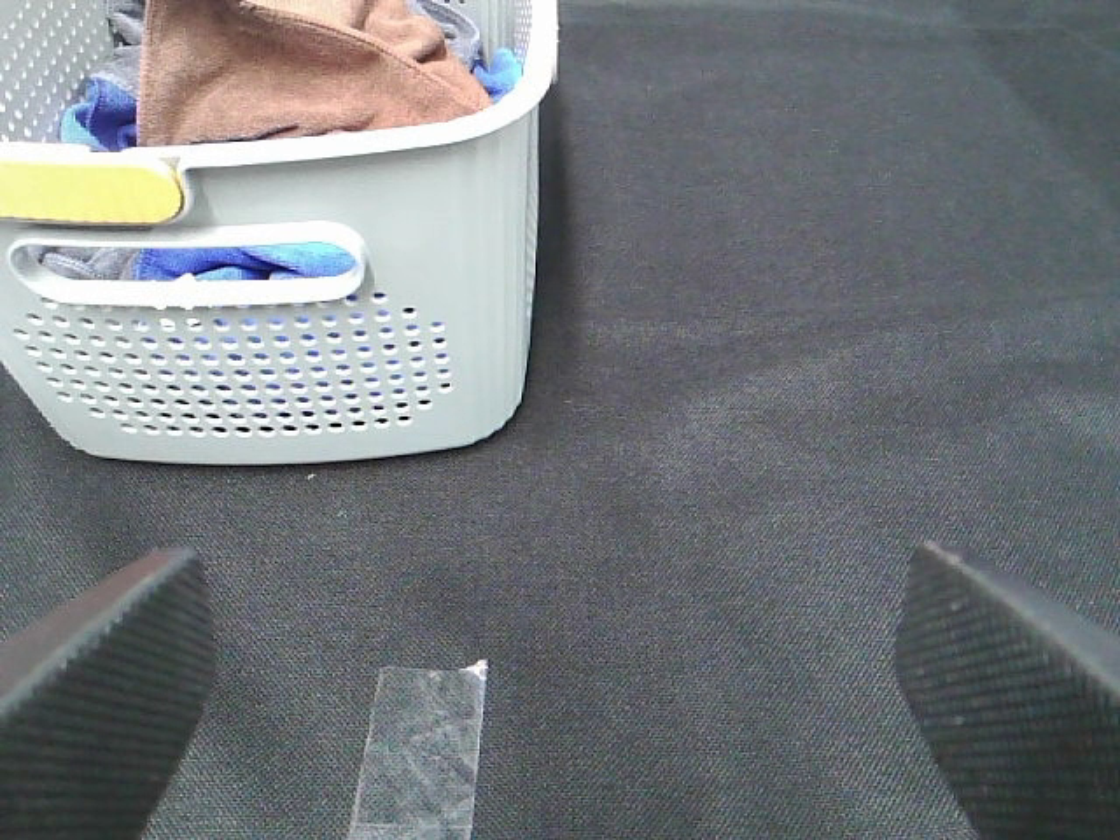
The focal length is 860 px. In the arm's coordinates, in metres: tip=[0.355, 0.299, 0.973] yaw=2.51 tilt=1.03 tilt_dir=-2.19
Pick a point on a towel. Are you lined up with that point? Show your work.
Towel: pixel (296, 72)
Spot straight below the gripper: below the image
Gap right in the image ≈ -0.138 m
Gap up in the image ≈ 0.372 m
Image right, in the arm's axes = (cos(yaw), sin(yaw)) = (cos(2.51), sin(2.51)) = (-0.807, 0.590)
Image up, in the arm's axes = (-sin(yaw), cos(yaw)) = (-0.590, -0.807)
Move = gap right × image right + gap up × image up = -0.138 × (-0.807, 0.590) + 0.372 × (-0.590, -0.807) = (-0.108, -0.382) m
New position = tip + move = (0.355, 0.299) + (-0.108, -0.382) = (0.247, -0.083) m
Distance to move = √((-0.108)² + (-0.382)²) = 0.397 m
Lined up (within 0.02 m)? 0.397 ≥ 0.02, so no
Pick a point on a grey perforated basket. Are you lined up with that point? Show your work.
Grey perforated basket: pixel (282, 377)
Spot straight below the gripper: below the image
Gap right in the image ≈ -0.111 m
Gap up in the image ≈ 0.172 m
Image right, in the arm's axes = (cos(yaw), sin(yaw)) = (cos(2.51), sin(2.51)) = (-0.807, 0.590)
Image up, in the arm's axes = (-sin(yaw), cos(yaw)) = (-0.590, -0.807)
Move = gap right × image right + gap up × image up = -0.111 × (-0.807, 0.590) + 0.172 × (-0.590, -0.807) = (-0.012, -0.204) m
New position = tip + move = (0.355, 0.299) + (-0.012, -0.204) = (0.343, 0.095) m
Distance to move = √((-0.012)² + (-0.204)²) = 0.204 m
Lined up (within 0.02 m)? 0.204 ≥ 0.02, so no
